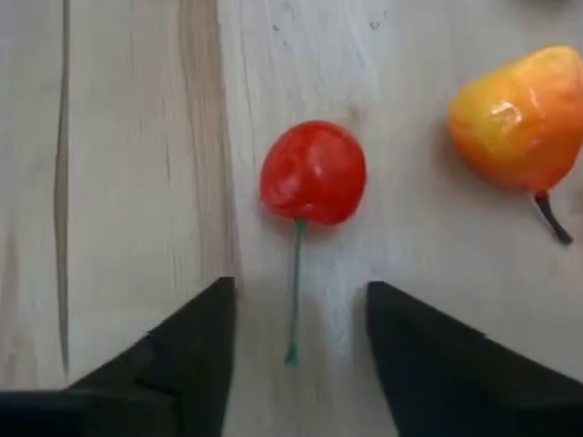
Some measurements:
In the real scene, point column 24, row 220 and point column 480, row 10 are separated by 140 mm, point to point.
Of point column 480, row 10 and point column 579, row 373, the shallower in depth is point column 579, row 373.
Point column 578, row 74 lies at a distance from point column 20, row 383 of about 143 mm.
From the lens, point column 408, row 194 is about 119 mm away.
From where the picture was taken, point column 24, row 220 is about 110 mm away.
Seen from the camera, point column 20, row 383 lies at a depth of 101 mm.
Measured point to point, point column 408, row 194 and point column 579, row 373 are 58 mm apart.
